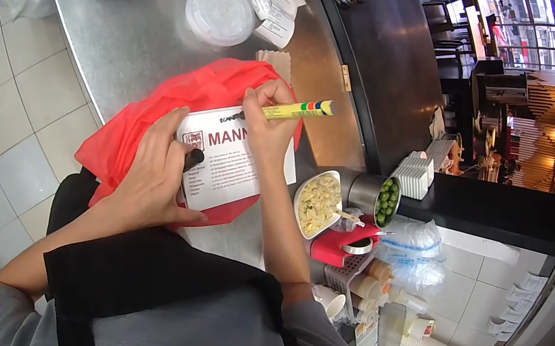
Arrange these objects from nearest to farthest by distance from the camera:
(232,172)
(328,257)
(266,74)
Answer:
(232,172) < (266,74) < (328,257)

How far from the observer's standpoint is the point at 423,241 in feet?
2.312

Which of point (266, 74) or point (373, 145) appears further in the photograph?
point (373, 145)

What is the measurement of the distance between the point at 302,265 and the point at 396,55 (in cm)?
79.3

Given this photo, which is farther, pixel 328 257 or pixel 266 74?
pixel 328 257

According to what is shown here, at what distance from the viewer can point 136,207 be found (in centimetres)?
25.9

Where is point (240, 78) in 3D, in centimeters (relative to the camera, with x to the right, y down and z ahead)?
(-5.5, -14.7, 39.4)

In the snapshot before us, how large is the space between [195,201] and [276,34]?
39.1 cm

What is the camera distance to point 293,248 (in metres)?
0.385

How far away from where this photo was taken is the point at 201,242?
0.513 m

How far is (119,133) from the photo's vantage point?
323mm

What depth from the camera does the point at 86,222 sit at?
0.242 metres

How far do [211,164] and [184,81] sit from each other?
0.486ft

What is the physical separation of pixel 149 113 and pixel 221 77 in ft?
0.405

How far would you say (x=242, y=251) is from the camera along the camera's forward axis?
1.969 ft

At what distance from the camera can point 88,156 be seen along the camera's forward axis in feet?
0.993

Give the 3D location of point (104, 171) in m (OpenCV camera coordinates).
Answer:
(-0.232, 0.000, 0.307)

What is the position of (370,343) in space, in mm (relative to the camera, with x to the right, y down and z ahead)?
(478, 826, 1058)

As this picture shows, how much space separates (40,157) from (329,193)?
1.232 m

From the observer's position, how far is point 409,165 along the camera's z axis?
2.692ft

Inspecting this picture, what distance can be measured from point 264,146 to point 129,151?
0.605 ft

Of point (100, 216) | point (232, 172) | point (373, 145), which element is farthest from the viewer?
point (373, 145)
